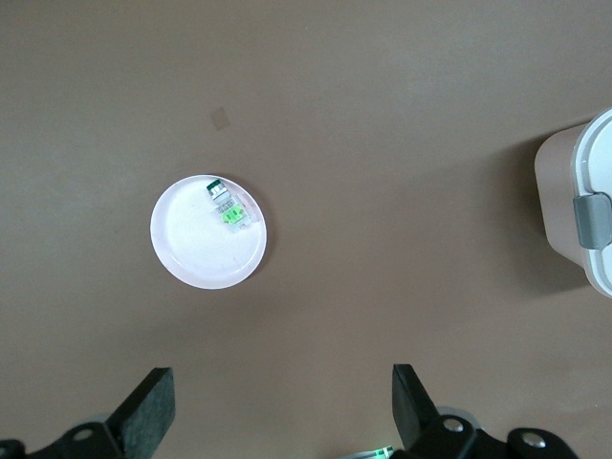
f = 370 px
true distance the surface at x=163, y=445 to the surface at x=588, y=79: 94.2 cm
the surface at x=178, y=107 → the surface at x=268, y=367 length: 45.8 cm
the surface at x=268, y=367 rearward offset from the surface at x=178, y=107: 9.3 cm
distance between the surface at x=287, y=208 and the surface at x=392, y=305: 23.9 cm
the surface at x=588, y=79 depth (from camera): 53.7 cm
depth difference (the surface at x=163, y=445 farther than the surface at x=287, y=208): 10.7 cm
